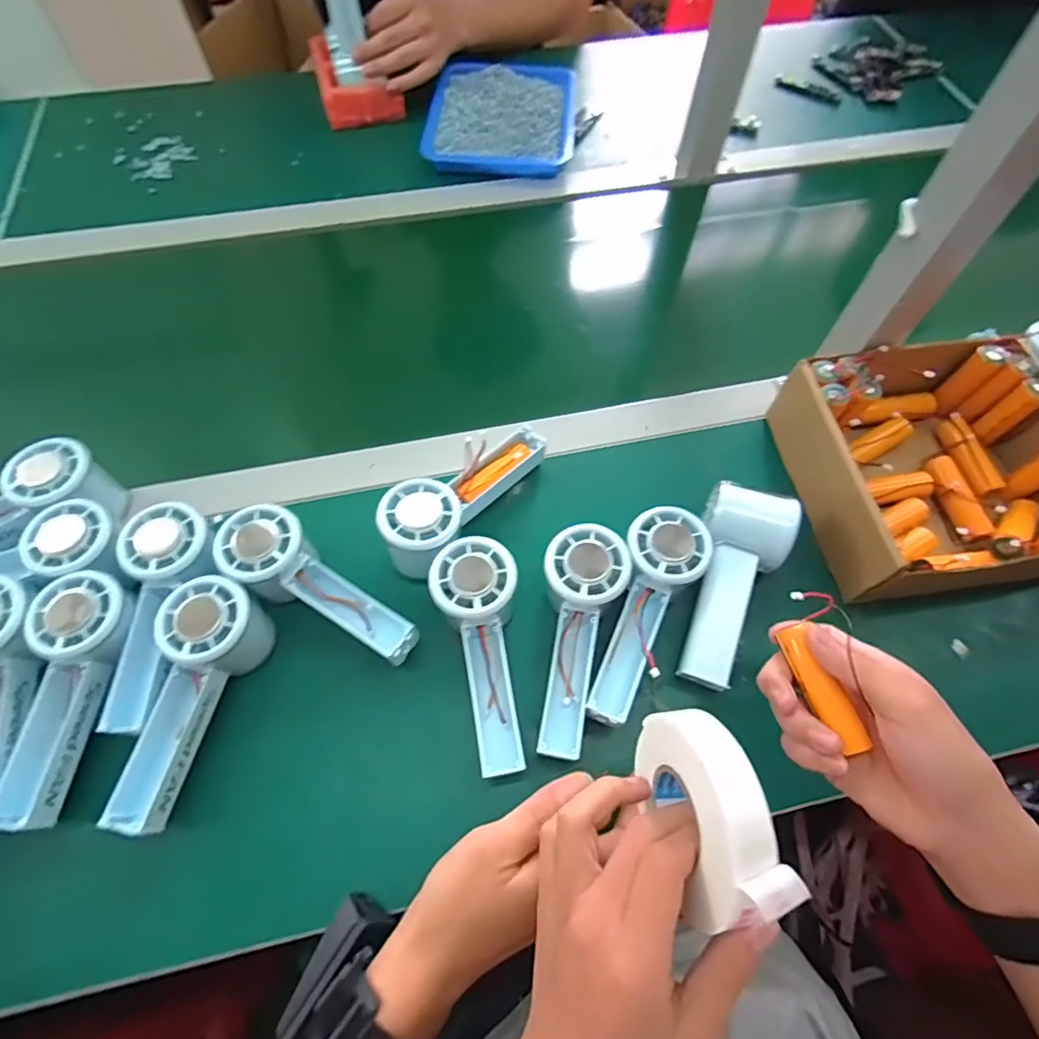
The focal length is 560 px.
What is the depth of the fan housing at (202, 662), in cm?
36.4
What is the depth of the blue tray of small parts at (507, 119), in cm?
70.1
